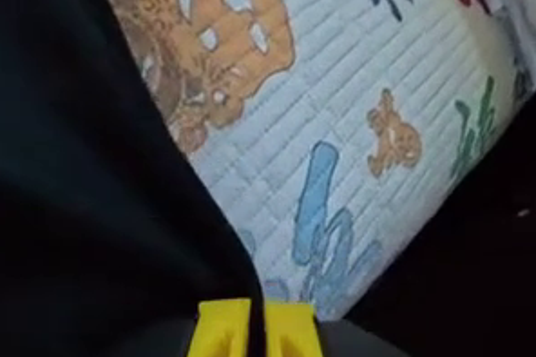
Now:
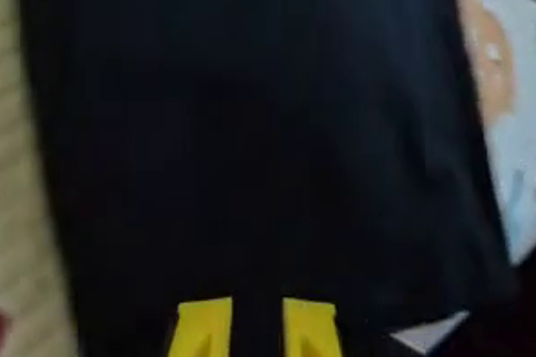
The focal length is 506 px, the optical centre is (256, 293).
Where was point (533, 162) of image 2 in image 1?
[356, 124]
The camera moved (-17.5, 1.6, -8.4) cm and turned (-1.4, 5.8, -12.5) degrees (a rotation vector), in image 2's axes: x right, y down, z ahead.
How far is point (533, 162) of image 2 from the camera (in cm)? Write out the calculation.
Match in image 1: (356, 124)
Lens distortion: too large to triangulate
Depth: about 36.5 cm
